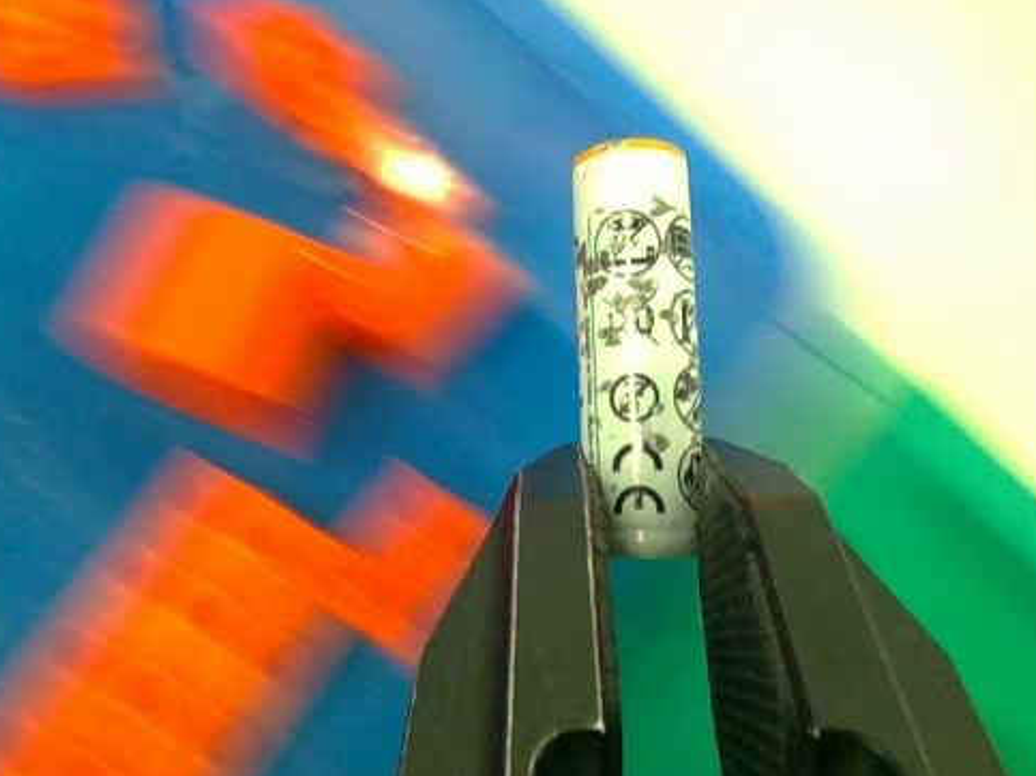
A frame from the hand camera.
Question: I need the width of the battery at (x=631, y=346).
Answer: Approximately 1.4 cm

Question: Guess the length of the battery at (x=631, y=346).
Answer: Approximately 4.9 cm

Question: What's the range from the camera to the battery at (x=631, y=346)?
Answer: Approximately 9.5 cm

